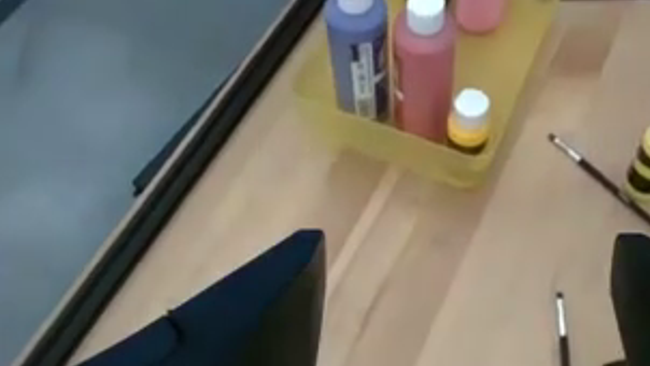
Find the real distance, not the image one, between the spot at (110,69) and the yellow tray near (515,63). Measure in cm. 139.3 centimeters
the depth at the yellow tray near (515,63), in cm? 66.2 centimeters
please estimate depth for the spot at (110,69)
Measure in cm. 183.7 centimeters
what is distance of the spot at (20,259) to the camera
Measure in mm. 1583 millimeters
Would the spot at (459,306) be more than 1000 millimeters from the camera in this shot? no
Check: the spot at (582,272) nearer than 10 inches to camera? no
